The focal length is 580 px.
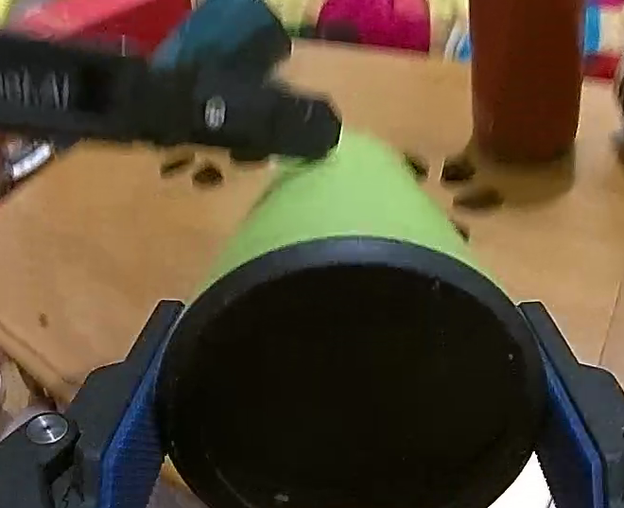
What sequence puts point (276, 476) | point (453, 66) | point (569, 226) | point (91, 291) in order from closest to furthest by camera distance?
point (276, 476), point (569, 226), point (91, 291), point (453, 66)

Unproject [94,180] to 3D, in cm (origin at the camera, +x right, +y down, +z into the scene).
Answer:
(-14.2, -4.4, 35.9)

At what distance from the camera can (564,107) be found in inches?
10.75

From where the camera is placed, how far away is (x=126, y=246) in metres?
0.302

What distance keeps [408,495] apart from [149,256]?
215 mm

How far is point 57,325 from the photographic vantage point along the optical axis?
0.265 metres

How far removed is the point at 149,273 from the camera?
283 mm

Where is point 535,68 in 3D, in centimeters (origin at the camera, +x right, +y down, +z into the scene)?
(10.8, -8.7, 25.7)

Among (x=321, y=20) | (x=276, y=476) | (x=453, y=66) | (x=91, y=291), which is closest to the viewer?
(x=276, y=476)

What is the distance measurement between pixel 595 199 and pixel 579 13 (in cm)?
9.2

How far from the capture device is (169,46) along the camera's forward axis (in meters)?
0.362

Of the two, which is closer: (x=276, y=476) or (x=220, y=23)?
(x=276, y=476)

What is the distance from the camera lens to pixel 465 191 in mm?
290

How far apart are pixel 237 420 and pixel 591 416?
6.1cm

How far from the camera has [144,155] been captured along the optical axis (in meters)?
0.372

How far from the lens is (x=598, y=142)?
0.988ft

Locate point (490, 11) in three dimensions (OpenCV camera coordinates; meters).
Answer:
(0.084, -0.113, 0.249)

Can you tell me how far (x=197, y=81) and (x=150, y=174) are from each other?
0.794ft

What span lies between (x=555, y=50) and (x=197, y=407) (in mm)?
236

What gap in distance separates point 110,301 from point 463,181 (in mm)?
189

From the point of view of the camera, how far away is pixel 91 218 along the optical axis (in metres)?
0.328

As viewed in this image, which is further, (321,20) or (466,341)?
(321,20)

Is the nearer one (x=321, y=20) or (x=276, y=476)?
(x=276, y=476)
